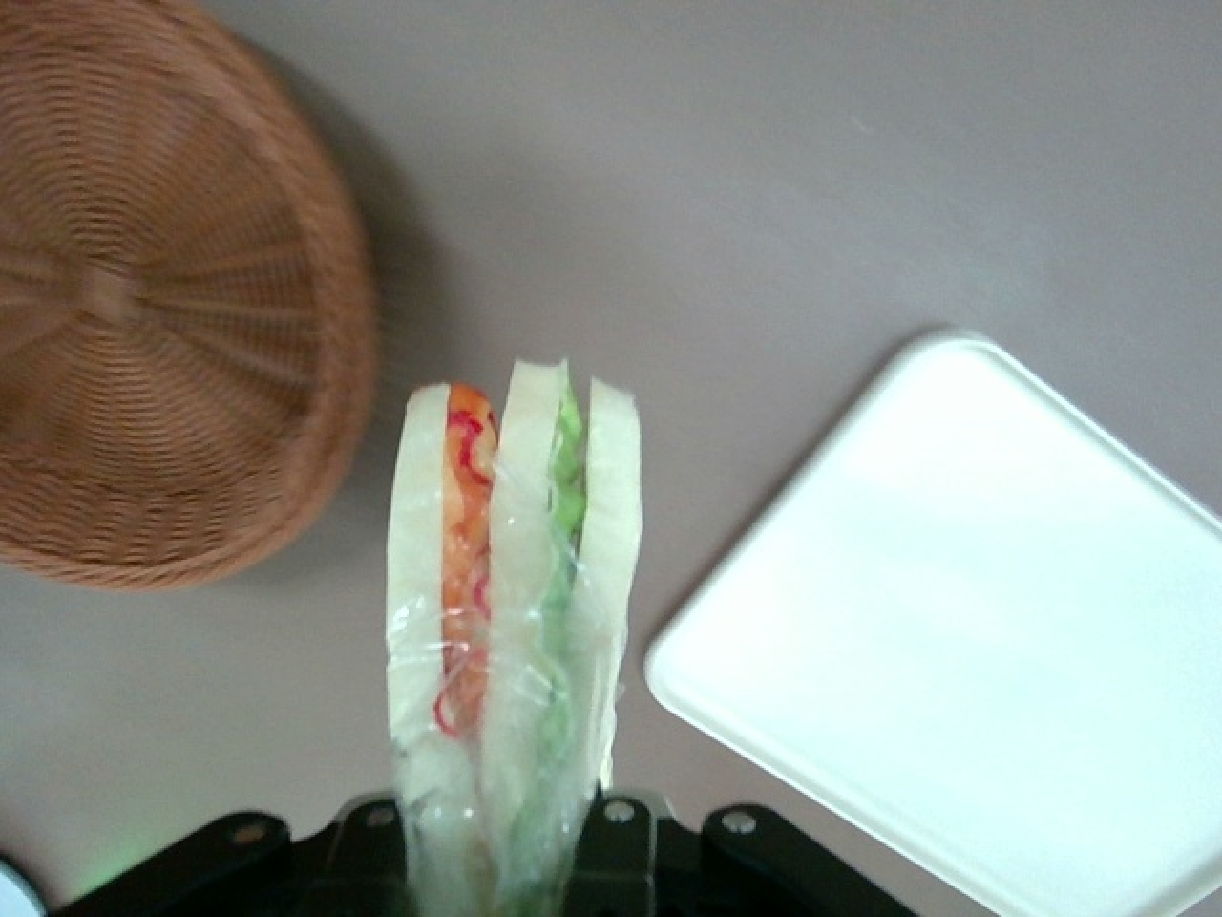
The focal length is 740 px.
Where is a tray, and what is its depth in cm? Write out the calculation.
Location: (993, 612)
Opposite edges: (878, 838), (1162, 476)
Size in the image = sqrt((1162 - 878)^2 + (838 - 476)^2) = 460 px
Actual size ≈ 27.4 cm
Depth = focal length * actual size / size in the image = 740 * 27.4 / 460 = 44.1 cm
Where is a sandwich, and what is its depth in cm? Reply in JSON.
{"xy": [508, 612], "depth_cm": 12.0}
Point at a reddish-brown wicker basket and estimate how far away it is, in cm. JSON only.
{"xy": [144, 306], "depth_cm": 37.0}
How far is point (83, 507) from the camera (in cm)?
39.7
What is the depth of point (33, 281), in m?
0.369
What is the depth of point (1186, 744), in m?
0.434
